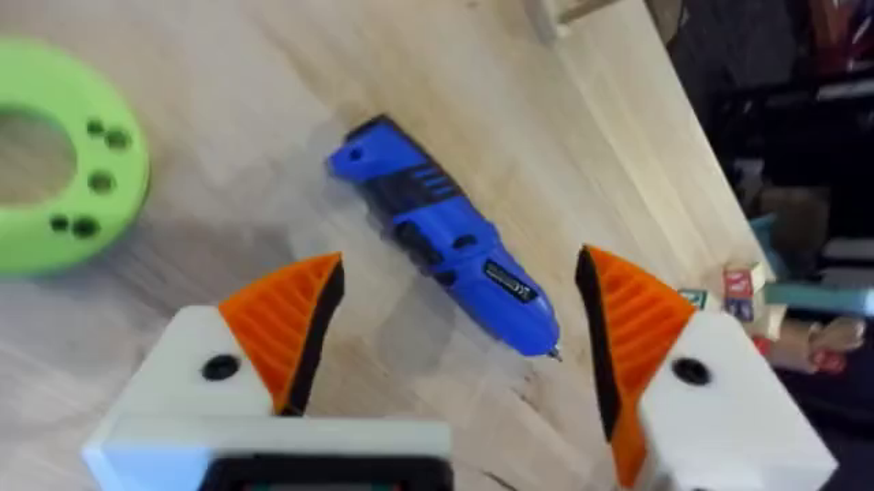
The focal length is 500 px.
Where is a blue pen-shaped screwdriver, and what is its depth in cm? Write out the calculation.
Position in the image: (444, 239)
Edges: (425, 272), (483, 217)
Apparent size = √((483 - 425)² + (272 - 217)²) = 80 px
Physical size ≈ 4.8 cm
Distance = focal length × physical size / apparent size = 500 × 4.8 / 80 = 30.0 cm
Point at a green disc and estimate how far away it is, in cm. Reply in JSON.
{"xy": [68, 172], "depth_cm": 21.0}
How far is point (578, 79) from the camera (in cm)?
41.5
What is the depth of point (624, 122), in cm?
45.6
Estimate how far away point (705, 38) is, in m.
2.292
